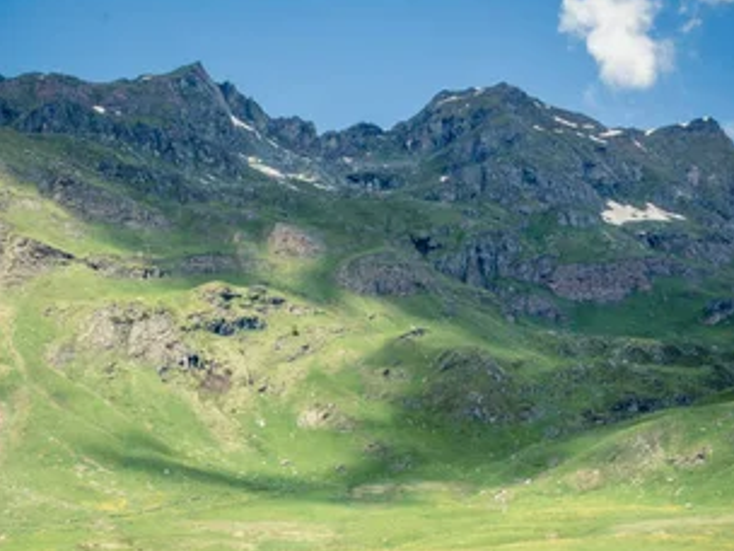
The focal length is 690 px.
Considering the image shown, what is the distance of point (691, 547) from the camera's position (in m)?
66.1

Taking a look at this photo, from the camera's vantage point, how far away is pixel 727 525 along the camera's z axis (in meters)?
80.1

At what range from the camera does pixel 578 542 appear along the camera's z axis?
76.1m

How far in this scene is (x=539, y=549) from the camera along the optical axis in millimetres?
72557
